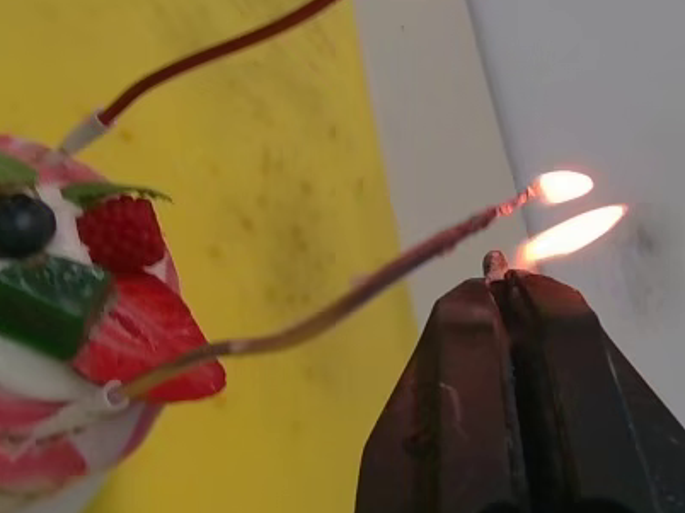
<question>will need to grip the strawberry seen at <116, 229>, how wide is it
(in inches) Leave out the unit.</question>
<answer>0.6</answer>
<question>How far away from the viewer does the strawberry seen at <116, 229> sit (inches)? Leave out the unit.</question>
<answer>5.8</answer>
